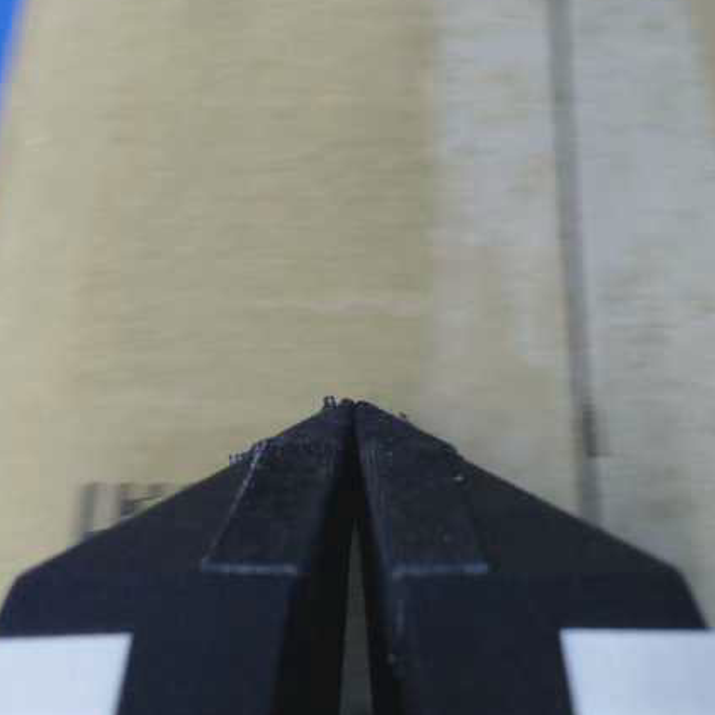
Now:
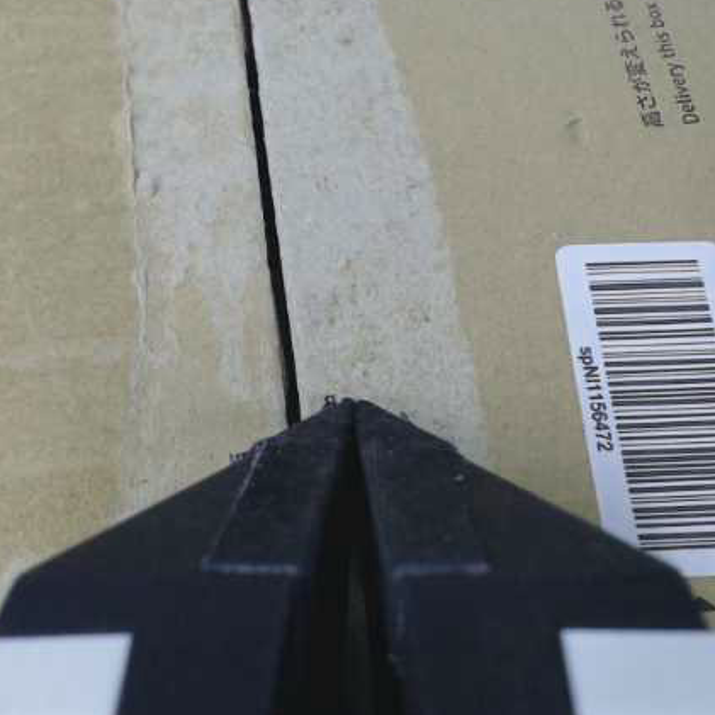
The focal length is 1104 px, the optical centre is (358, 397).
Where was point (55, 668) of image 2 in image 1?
on the gripper
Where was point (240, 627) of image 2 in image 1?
on the gripper
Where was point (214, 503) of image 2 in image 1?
on the gripper
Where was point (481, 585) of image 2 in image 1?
on the gripper
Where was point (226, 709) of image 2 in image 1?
on the gripper
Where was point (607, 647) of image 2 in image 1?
on the gripper
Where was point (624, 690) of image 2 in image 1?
on the gripper
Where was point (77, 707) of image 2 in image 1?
on the gripper
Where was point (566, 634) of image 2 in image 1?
on the gripper
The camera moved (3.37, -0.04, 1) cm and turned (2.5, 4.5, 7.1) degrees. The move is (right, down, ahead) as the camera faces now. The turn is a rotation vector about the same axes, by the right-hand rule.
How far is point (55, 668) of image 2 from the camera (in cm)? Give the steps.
In image 1: it moves with the camera, so can't triangulate
Depth by eye ≈ 8.1 cm
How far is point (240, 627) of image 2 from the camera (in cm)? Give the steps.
In image 1: it moves with the camera, so can't triangulate
Depth by eye ≈ 8.9 cm
